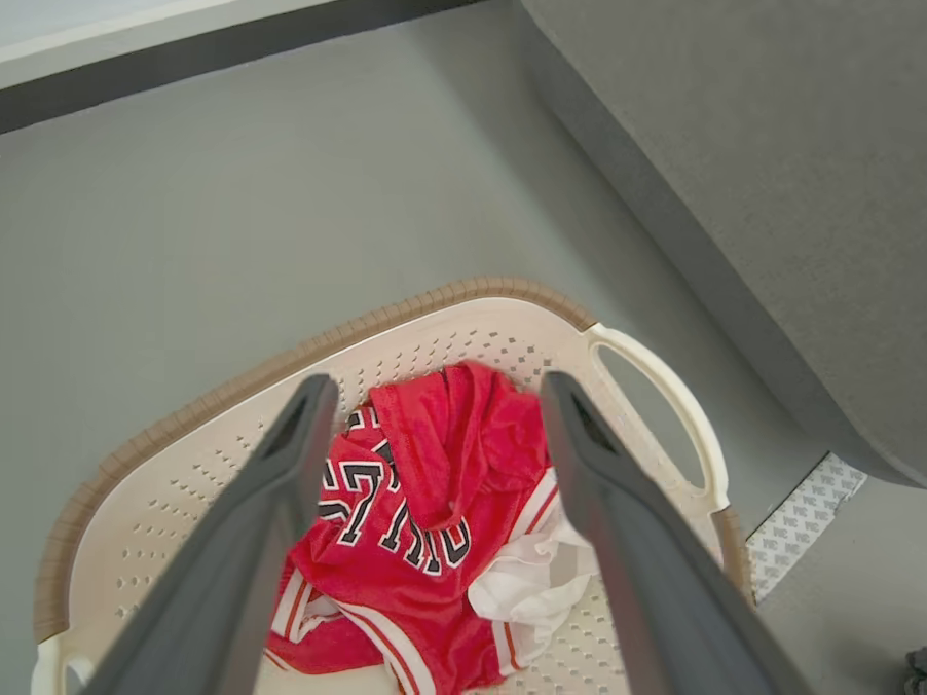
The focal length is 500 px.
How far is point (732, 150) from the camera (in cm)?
32.6
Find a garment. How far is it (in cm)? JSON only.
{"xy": [439, 477], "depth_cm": 31.1}
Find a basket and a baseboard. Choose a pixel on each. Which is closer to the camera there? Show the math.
Basket: at (503, 323), depth: about 29.4 cm
Baseboard: at (32, 95), depth: about 39.8 cm
Compare the depths: 29.4 < 39.8
Closer: basket
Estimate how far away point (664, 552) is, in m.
0.06
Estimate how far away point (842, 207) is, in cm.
28.6
